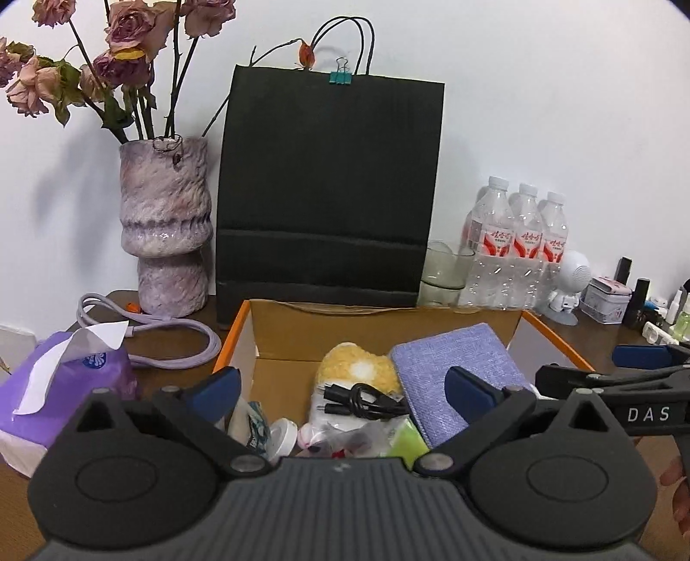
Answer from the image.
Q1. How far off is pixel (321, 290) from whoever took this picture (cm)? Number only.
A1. 39.5

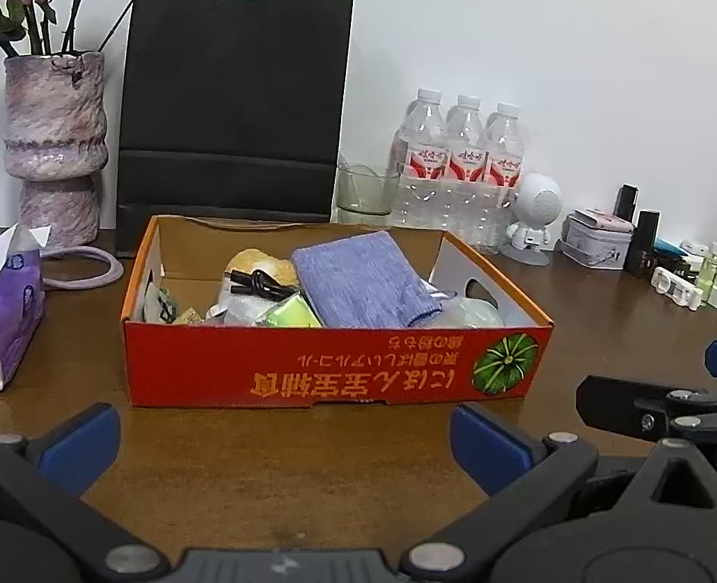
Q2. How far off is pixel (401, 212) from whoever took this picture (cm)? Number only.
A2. 72.0

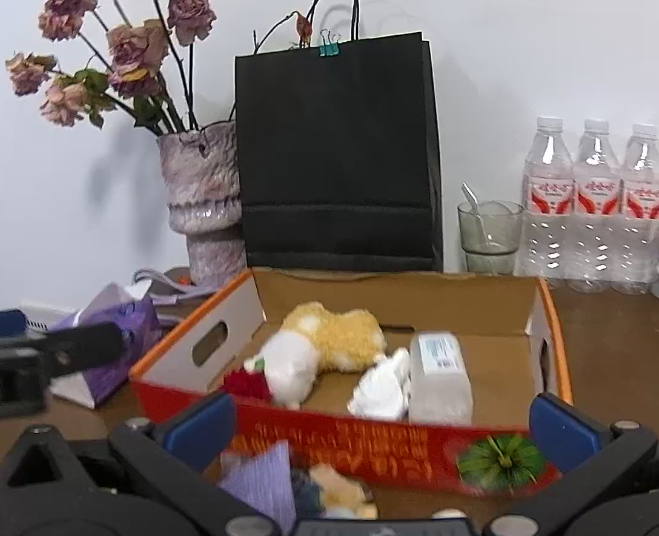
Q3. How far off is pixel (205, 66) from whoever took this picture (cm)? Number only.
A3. 66.4

